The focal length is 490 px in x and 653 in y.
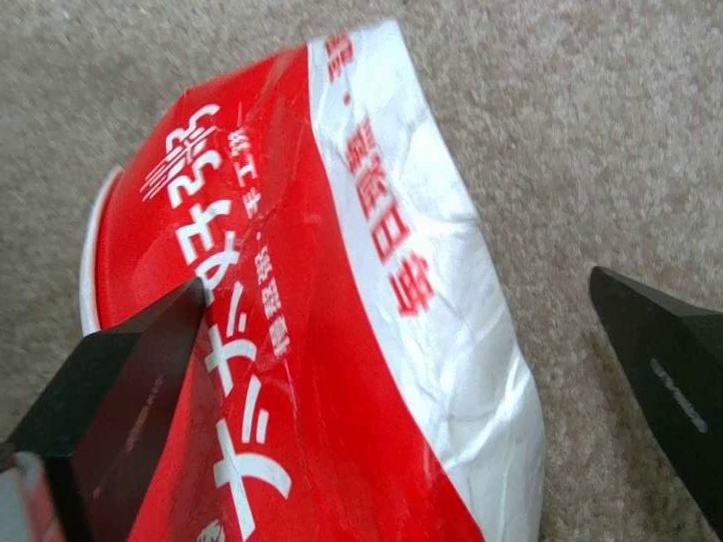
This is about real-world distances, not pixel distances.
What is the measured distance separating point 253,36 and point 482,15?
0.284 feet

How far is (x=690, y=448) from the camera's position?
9.2cm

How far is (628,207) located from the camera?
0.15m

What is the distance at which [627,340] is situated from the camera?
0.11 metres

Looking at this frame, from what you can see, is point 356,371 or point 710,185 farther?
point 710,185

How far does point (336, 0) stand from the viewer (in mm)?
190

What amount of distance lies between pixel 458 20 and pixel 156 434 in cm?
14.8

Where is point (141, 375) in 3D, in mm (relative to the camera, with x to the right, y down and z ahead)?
(-43, 15, 94)

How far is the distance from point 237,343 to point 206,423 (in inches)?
0.64

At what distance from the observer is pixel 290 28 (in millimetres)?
188

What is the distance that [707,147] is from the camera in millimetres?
156

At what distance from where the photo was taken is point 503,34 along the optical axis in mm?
178

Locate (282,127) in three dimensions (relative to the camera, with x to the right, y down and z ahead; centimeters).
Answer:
(-2.1, -2.8, 13.0)

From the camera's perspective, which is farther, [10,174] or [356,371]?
[10,174]

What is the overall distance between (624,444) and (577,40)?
108 mm

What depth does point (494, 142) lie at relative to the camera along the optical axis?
0.16 metres

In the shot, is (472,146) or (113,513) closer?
(113,513)

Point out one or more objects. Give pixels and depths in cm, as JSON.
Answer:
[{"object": "crushed red-and-white paper cup", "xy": [317, 363], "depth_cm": 10.9}]
